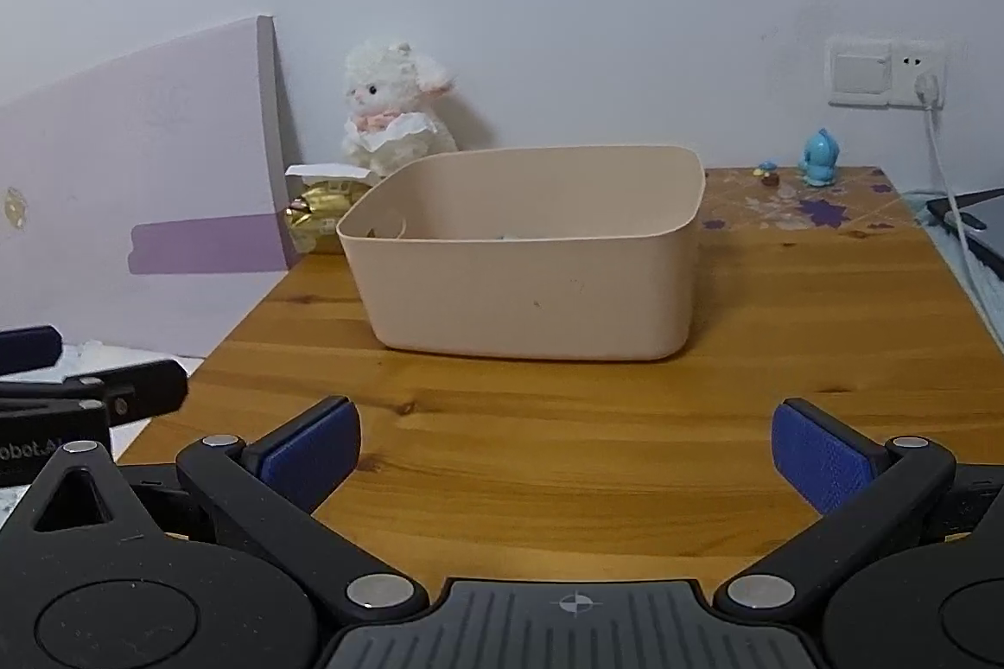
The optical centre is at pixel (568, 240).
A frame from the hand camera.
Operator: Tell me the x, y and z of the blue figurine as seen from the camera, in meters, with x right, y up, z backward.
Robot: 0.306, 0.126, -0.749
